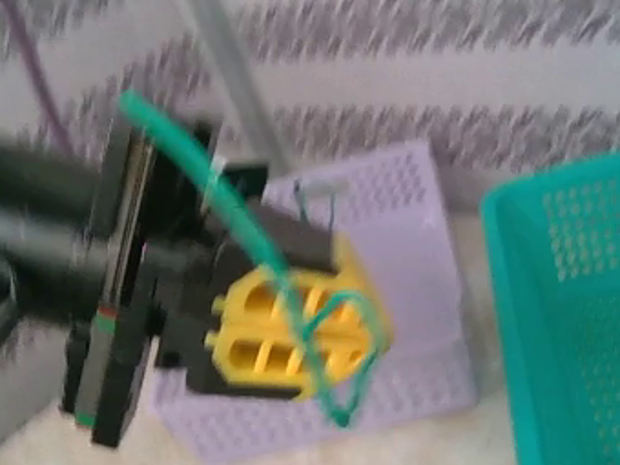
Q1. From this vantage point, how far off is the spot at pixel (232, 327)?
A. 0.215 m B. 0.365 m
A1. A. 0.215 m

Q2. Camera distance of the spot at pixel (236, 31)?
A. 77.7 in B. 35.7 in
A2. B. 35.7 in

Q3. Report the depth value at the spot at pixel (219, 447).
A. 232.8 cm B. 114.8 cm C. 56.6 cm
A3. C. 56.6 cm

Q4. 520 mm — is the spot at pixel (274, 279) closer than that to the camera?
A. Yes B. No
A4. A. Yes

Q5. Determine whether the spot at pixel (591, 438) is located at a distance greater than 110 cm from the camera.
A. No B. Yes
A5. A. No

